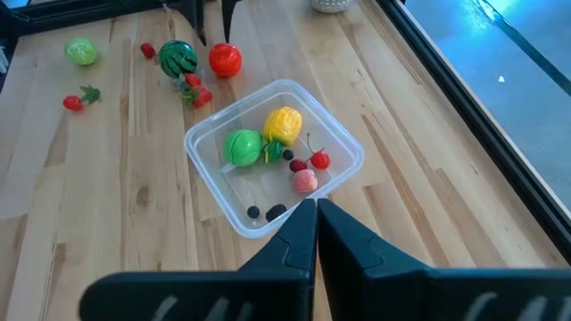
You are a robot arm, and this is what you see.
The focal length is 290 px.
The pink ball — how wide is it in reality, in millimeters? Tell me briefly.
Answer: About 31 millimetres across.
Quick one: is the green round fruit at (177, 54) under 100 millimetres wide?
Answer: yes
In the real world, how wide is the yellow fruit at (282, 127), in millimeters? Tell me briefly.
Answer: Something like 49 millimetres.
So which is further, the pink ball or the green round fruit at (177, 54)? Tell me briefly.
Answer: That's the green round fruit.
